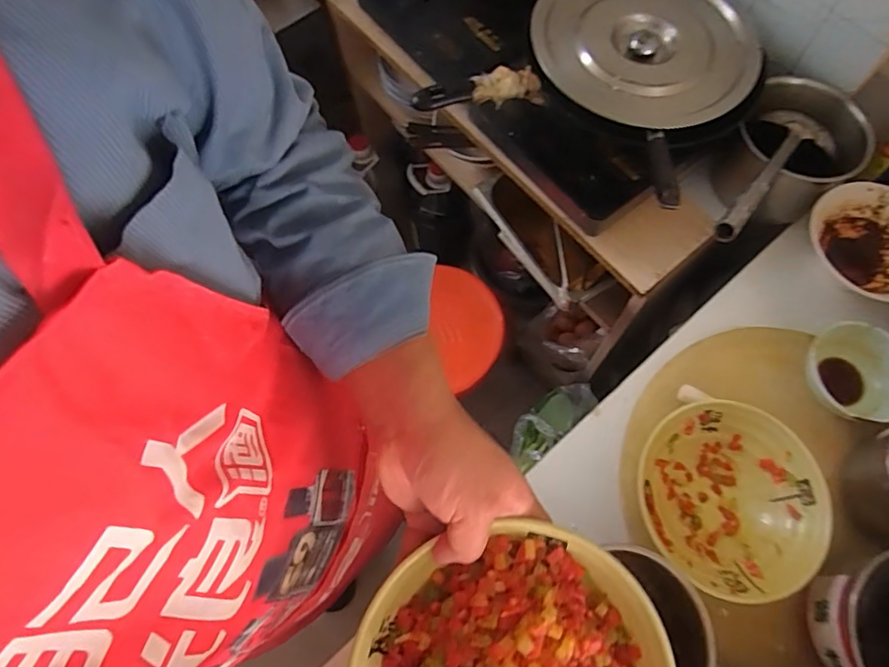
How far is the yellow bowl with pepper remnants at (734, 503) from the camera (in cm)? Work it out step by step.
Edges: (734, 402), (734, 605)
True size ~ 21.4 cm
Size in pixels = 605 - 402 = 203 px
Focal length ~ 540 px
Depth = focal length * true size / size in pixels = 540 * 21.4 / 203 = 56.9 cm
